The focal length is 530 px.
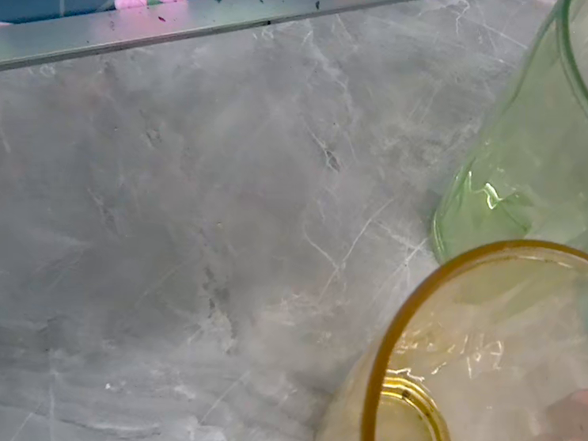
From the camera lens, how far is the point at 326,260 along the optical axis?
25.8 cm

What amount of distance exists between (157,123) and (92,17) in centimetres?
8.0

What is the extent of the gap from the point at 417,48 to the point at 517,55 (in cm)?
6.9

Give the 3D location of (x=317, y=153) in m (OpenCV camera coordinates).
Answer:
(0.014, -0.032, 0.279)

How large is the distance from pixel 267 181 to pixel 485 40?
16.8 centimetres

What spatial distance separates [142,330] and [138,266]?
2.7 centimetres

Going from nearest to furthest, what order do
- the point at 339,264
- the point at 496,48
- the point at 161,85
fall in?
the point at 339,264 < the point at 161,85 < the point at 496,48

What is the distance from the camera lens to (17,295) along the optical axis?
0.24 m

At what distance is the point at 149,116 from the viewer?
275 millimetres

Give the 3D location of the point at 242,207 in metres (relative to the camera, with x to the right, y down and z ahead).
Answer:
(-0.023, -0.005, 0.264)

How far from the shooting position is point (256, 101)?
0.938 ft

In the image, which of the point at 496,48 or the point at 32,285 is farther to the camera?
the point at 496,48

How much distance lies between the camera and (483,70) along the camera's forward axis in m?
0.31

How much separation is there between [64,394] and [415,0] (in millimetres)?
272

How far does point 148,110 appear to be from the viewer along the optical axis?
0.908ft

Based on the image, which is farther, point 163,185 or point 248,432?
point 163,185

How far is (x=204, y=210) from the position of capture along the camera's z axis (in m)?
0.26

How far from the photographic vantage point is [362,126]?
11.35 inches

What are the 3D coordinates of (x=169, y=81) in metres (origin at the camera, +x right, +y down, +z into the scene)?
(-0.059, -0.064, 0.284)

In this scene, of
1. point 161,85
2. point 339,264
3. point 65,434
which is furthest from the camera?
point 161,85

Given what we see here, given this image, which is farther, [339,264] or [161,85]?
[161,85]

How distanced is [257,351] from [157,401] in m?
0.04

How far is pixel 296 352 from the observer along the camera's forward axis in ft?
0.79
